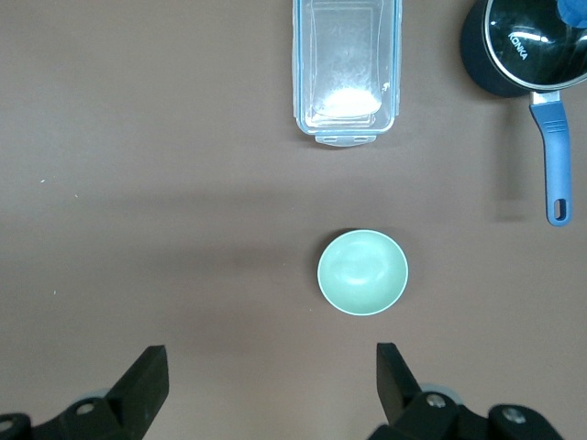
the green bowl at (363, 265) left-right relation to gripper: Right
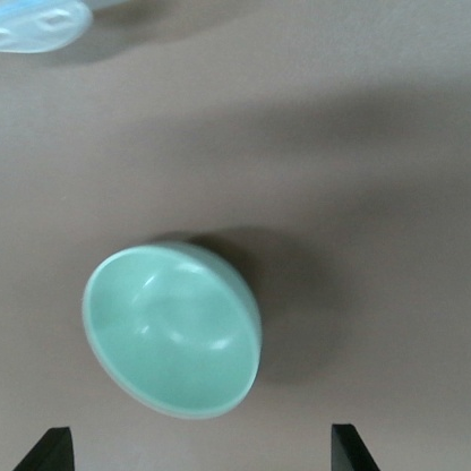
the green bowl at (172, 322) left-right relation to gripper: Left
